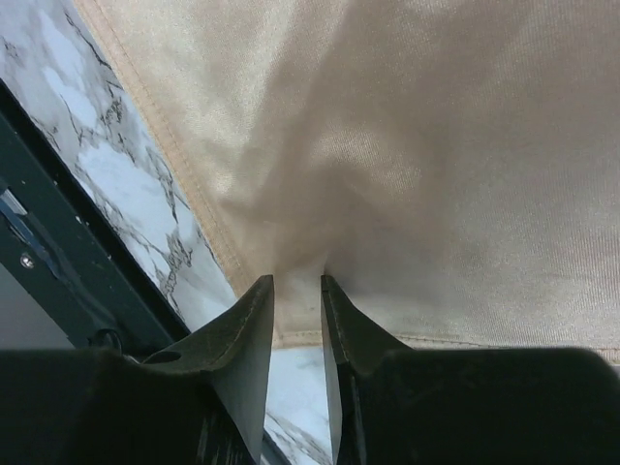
Does aligning the hand with the cloth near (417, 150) involve moving right?
(A) Yes
(B) No

(A)

Along the tool's pointing axis, how far past the tip is the cloth?

0.006 meters

